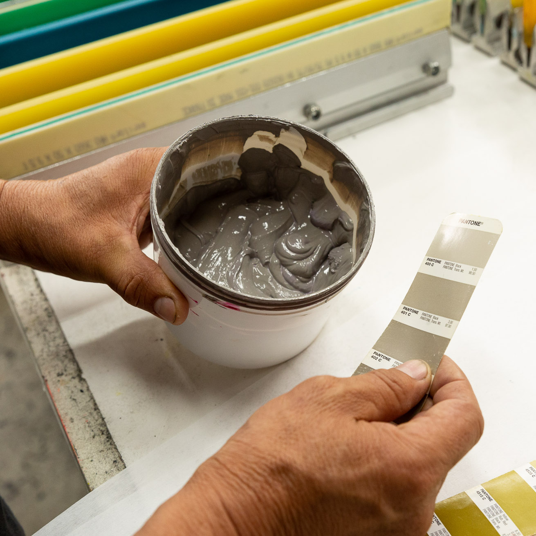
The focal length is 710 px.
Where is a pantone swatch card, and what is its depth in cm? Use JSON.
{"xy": [437, 294], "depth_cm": 48.7}
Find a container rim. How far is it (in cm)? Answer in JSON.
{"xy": [232, 294], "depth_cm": 43.6}
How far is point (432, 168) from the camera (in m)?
0.69
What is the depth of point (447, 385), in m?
0.46
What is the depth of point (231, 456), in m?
0.42
